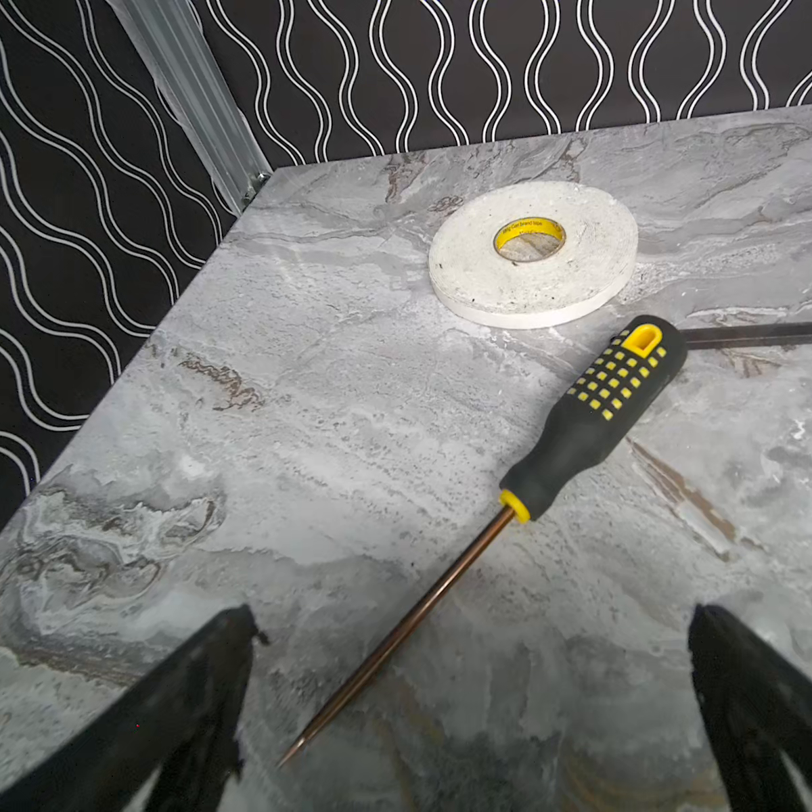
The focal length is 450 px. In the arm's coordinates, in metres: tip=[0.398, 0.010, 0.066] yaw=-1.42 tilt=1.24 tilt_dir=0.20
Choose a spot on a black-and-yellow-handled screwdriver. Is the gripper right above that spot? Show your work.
Black-and-yellow-handled screwdriver: at (628, 376)
Where the gripper would land: (502, 705)
Gap right in the picture ≈ 0.056 m
Gap up in the picture ≈ 0.089 m
Picture right, in the arm's axes = (cos(yaw), sin(yaw)) = (cos(-1.42), sin(-1.42)) = (0.150, -0.989)
Picture up, in the arm's axes = (-sin(yaw), cos(yaw)) = (0.989, 0.150)
Move = gap right * picture right + gap up * picture up = 0.056 * (0.150, -0.989) + 0.089 * (0.989, 0.150) = (0.096, -0.042) m
Target = tip + move = (0.398, 0.010) + (0.096, -0.042) = (0.494, -0.032) m
Length of the move = sqrt(0.096^2 + (-0.042)^2) = 0.105 m
Lined up (within 0.02 m)? 0.105 >= 0.02, so no
